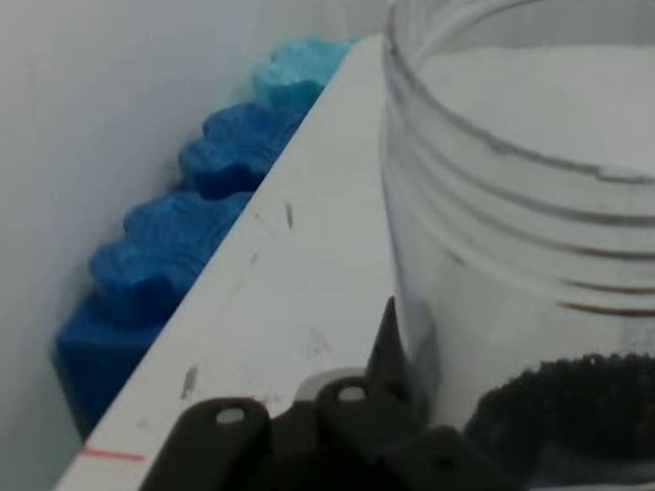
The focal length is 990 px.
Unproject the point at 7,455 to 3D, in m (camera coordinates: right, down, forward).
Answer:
(-0.202, 0.133, 0.657)

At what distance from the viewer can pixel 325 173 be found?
25.92 inches

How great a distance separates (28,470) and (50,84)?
25.4 cm

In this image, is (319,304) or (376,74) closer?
(319,304)

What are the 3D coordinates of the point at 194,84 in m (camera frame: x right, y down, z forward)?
(-0.112, -0.136, 0.847)

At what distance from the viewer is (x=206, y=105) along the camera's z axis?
0.86 meters

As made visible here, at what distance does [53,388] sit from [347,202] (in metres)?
0.24

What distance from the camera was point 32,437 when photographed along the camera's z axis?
2.229ft

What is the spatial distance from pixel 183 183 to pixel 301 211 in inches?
8.84

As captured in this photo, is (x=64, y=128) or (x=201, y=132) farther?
(x=201, y=132)

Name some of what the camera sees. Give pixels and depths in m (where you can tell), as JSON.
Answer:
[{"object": "clear plastic jar", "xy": [629, 183]}, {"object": "wall", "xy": [40, 66], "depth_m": 0.663}, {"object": "table", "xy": [253, 314], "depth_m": 0.543}]

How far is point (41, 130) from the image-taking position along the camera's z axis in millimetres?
669

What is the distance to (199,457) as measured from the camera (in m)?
0.13

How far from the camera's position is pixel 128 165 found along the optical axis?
0.76m

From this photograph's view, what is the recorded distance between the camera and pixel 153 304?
67.2 centimetres

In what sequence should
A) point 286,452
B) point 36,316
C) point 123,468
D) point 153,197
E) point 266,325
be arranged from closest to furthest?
point 286,452, point 123,468, point 266,325, point 36,316, point 153,197

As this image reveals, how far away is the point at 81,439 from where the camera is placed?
0.73 metres

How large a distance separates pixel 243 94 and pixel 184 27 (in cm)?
11.6
